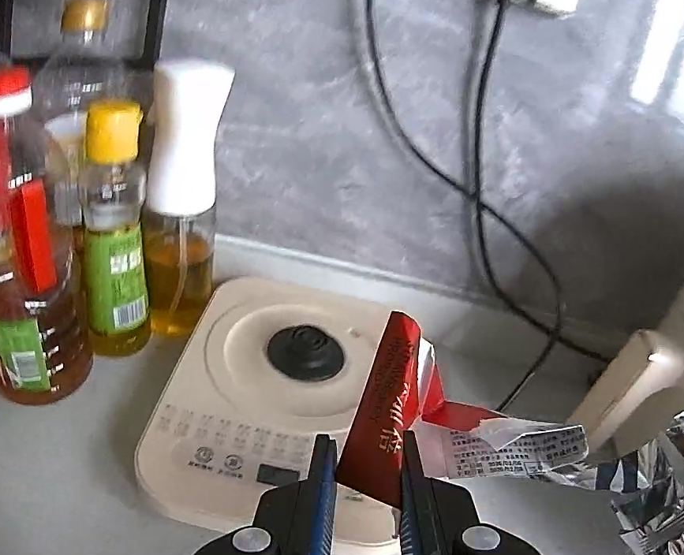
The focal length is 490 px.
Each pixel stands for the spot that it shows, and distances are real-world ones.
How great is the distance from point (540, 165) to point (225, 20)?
267 millimetres

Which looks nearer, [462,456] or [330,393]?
[462,456]

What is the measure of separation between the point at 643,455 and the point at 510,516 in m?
0.161

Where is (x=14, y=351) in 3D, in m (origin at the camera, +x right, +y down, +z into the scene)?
(-0.207, 0.041, 0.253)

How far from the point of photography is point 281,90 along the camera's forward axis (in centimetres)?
34.8

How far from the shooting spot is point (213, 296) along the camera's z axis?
383mm

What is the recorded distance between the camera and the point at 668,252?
37.9 cm

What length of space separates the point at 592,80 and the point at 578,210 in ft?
0.368

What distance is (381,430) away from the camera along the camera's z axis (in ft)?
0.368

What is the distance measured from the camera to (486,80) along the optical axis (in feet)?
1.051

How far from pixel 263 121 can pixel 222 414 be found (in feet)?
0.721

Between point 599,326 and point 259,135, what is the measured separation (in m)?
0.358

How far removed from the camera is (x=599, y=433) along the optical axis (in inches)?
12.01

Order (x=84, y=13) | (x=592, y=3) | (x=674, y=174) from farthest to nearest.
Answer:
(x=674, y=174) → (x=592, y=3) → (x=84, y=13)

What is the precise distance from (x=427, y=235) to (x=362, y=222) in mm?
55

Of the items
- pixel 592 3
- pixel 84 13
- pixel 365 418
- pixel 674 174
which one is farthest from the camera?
pixel 674 174

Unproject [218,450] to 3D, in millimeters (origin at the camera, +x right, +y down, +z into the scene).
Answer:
(-73, 100, 264)

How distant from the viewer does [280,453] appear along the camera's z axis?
272mm

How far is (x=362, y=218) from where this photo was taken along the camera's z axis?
398 millimetres

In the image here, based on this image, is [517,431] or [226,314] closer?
[517,431]

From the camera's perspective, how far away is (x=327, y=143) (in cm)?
36.8

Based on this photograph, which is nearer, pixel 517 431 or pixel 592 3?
pixel 517 431

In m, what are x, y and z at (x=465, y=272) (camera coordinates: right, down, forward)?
(0.107, -0.005, 0.414)
